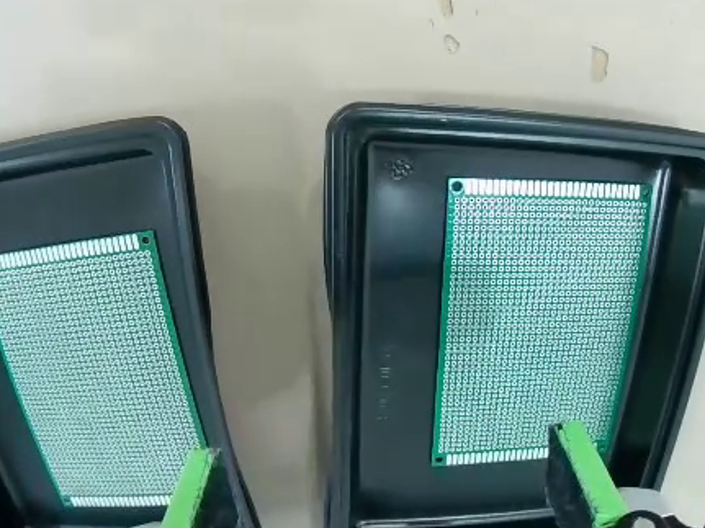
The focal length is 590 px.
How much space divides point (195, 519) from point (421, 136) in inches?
4.84

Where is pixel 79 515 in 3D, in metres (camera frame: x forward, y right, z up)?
(0.233, -0.126, -0.113)

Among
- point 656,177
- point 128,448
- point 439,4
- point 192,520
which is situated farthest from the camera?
point 128,448

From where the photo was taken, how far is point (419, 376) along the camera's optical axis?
21.8 centimetres

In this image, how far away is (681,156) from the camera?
18.6cm

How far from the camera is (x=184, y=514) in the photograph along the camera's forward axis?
109 millimetres

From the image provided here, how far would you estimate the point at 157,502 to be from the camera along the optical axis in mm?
231

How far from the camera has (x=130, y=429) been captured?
21.9 cm

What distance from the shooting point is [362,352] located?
8.35 inches

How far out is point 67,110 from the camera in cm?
18.2

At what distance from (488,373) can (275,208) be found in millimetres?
101

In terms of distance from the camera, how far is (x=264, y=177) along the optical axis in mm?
193

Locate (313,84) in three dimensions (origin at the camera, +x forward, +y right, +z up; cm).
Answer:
(18.5, -1.3, 5.8)

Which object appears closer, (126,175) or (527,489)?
(126,175)

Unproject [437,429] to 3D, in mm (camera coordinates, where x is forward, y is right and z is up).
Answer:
(226, 33, -65)

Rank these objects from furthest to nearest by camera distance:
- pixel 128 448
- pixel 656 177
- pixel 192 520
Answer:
pixel 128 448 > pixel 656 177 > pixel 192 520

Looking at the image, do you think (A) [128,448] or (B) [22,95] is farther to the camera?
(A) [128,448]

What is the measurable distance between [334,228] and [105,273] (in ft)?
0.290

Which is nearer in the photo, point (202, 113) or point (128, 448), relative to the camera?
point (202, 113)

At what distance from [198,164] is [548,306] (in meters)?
0.135

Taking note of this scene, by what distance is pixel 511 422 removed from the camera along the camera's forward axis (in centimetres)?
22.7

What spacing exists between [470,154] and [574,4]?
65 mm

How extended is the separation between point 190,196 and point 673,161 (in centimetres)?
16.7
